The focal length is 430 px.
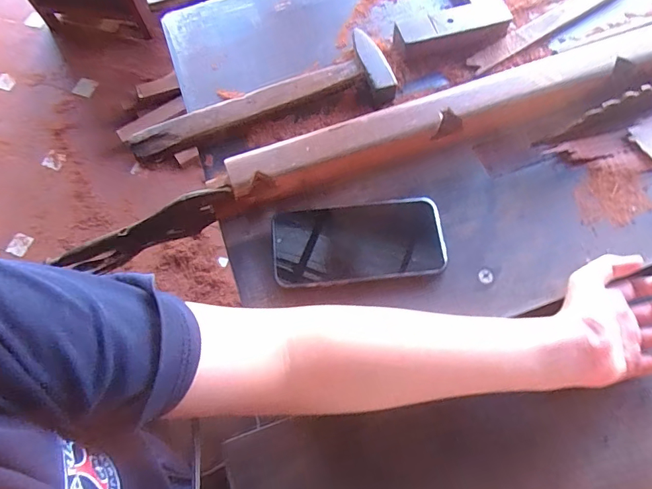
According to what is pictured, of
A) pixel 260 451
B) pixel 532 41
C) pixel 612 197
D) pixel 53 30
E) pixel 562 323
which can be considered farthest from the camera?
pixel 53 30

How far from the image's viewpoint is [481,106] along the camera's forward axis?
43.3 cm

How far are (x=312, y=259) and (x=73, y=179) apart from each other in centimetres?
132.3

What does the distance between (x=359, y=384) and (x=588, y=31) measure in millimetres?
506

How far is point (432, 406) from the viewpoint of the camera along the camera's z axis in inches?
15.63

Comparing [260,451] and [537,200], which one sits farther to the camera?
[537,200]

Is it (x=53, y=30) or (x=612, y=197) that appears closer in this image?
(x=612, y=197)

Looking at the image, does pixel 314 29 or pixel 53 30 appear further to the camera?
pixel 53 30

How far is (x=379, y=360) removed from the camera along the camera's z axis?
323 mm

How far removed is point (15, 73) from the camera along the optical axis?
172.5 centimetres

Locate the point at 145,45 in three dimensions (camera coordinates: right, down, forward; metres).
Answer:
(-0.703, -0.772, 1.665)

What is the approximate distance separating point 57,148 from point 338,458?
1.546 meters

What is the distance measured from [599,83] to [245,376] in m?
0.448

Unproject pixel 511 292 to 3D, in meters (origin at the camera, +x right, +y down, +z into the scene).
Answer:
(0.172, 0.044, 0.396)

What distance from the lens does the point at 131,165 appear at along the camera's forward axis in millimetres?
1402

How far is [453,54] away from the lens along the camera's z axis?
49.7 centimetres

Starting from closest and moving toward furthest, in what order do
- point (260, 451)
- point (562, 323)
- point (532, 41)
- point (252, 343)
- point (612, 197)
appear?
point (252, 343) → point (562, 323) → point (260, 451) → point (612, 197) → point (532, 41)

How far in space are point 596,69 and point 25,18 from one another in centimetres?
212.8

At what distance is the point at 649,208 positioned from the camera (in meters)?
0.425

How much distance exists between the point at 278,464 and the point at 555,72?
47.1 cm

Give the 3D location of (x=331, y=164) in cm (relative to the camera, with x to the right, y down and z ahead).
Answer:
(0.5, -7.8, 41.8)

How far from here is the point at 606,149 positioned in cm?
44.6

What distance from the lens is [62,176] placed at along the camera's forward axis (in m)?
1.433
